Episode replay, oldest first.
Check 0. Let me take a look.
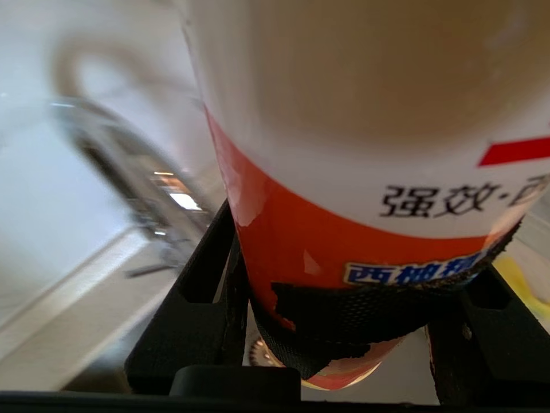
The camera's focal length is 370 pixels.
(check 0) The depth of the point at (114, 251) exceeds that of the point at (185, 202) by 28.0 cm.
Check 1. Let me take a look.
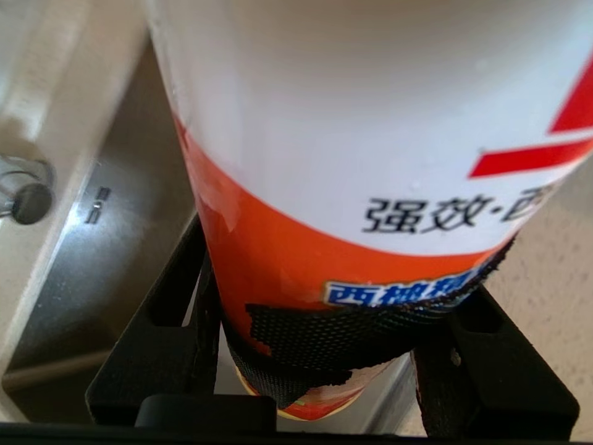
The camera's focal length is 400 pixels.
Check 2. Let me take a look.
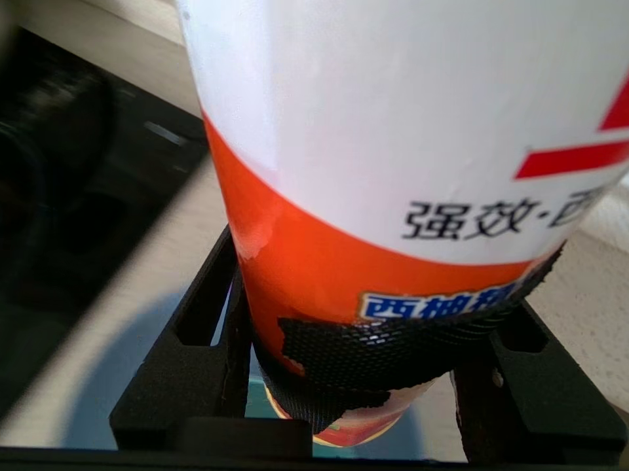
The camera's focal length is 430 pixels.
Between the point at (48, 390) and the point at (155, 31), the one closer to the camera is the point at (48, 390).
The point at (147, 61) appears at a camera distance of 36.2 cm.
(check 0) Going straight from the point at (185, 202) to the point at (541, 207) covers 45.9 cm.
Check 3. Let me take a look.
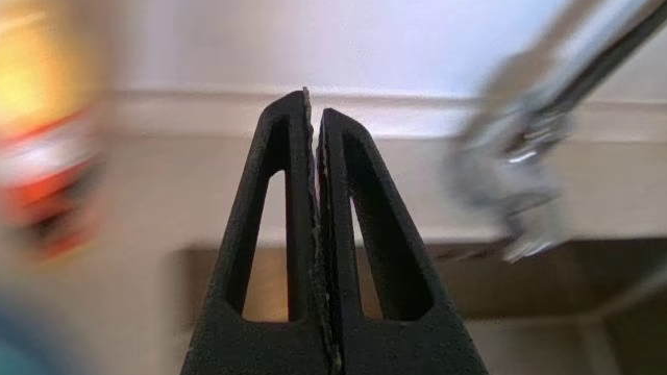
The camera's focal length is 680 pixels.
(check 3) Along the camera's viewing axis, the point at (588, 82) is 46.4 cm out.
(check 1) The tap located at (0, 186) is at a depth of 37.6 cm.
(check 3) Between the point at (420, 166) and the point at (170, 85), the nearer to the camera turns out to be the point at (170, 85).
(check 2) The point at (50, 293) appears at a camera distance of 28.4 cm.
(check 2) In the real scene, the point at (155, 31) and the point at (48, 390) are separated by 30.1 cm, point to point.
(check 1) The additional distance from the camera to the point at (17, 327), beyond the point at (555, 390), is 38.8 cm.
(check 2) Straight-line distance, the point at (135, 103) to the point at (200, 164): 8.4 cm.
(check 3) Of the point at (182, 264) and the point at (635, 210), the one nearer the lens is the point at (182, 264).
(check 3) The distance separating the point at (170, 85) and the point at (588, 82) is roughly 29.3 cm.
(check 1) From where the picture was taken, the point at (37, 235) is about 45.4 cm away.
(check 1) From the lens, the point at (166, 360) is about 7.7 cm away.
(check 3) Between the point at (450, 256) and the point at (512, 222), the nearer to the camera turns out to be the point at (512, 222).
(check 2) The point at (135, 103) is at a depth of 34.4 cm.
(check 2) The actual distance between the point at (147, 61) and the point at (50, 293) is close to 20.8 cm.
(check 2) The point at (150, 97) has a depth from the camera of 34.6 cm.
